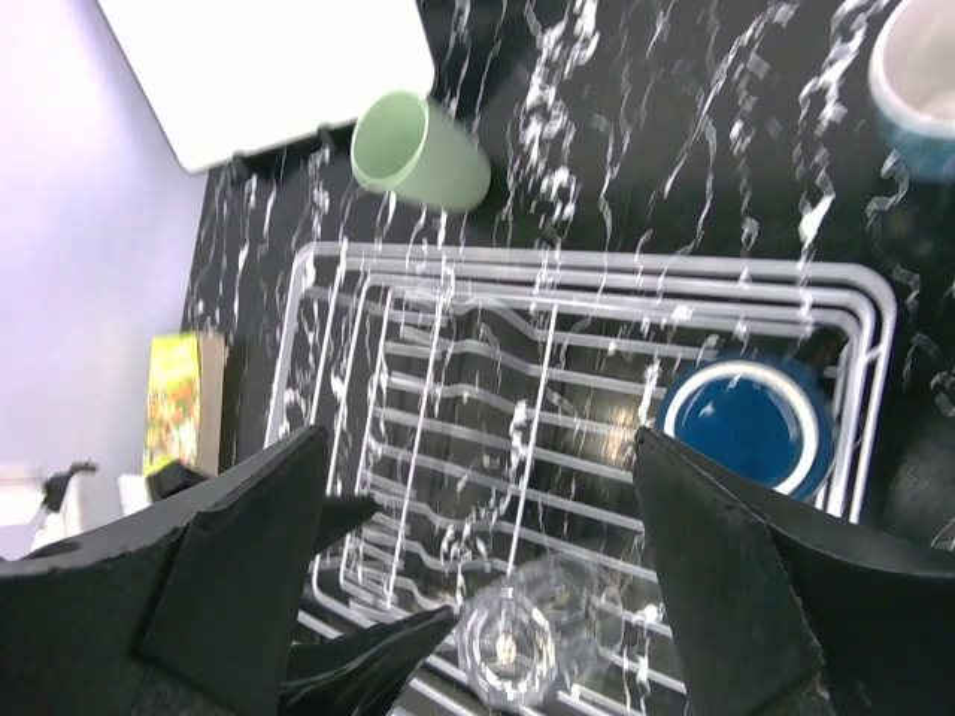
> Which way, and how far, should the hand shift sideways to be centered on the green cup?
Left: 4 cm
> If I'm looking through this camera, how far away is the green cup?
43 cm
